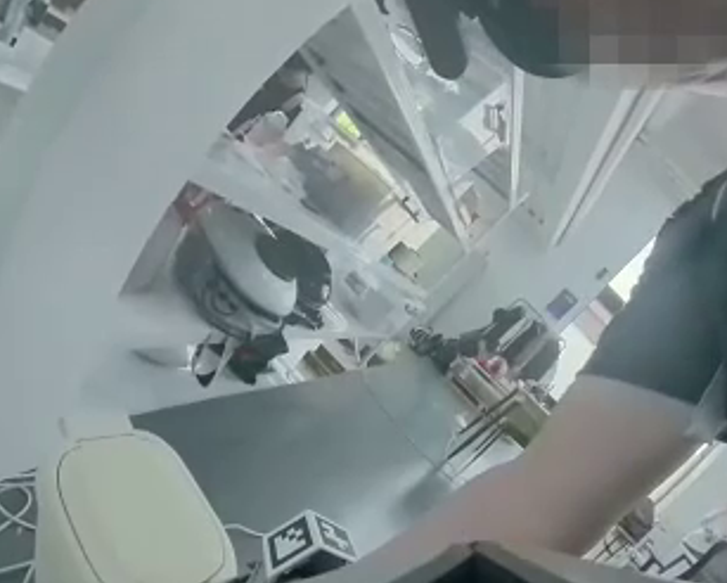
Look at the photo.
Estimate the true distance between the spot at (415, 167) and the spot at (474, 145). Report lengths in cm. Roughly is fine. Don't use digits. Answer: twenty-four centimetres
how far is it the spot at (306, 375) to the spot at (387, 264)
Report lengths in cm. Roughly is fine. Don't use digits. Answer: eighty-one centimetres
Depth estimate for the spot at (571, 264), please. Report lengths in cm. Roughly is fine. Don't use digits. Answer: five hundred one centimetres
